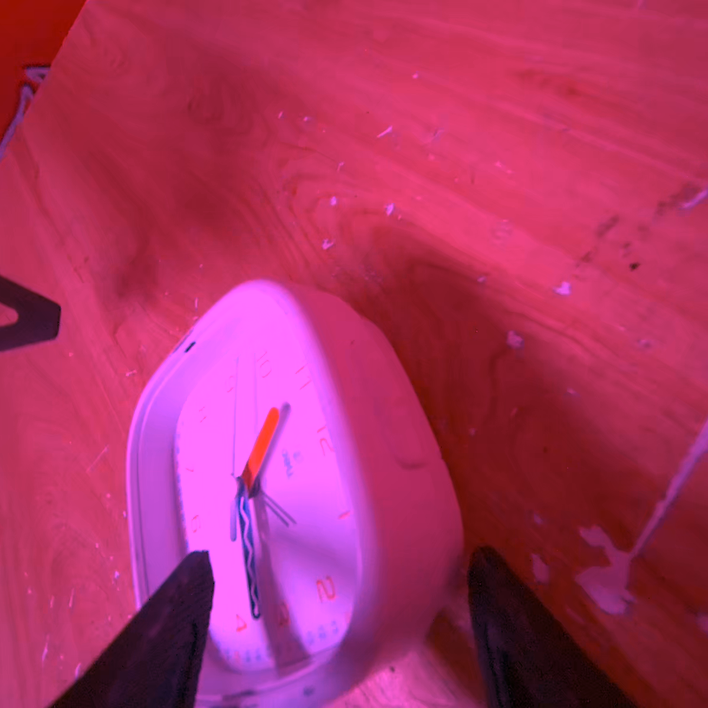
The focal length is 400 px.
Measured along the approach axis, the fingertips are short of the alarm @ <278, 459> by 3 cm.
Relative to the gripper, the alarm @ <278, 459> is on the left.
